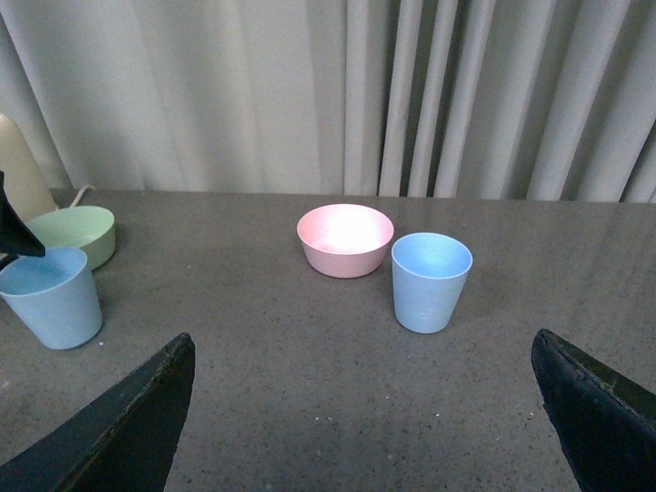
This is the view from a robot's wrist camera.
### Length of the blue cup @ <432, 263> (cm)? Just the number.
10.2

